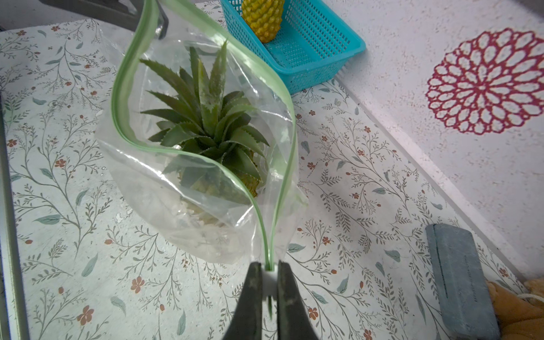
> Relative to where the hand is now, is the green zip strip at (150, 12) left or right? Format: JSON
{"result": "left"}
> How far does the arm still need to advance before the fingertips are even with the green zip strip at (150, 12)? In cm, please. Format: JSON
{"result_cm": 9.7}
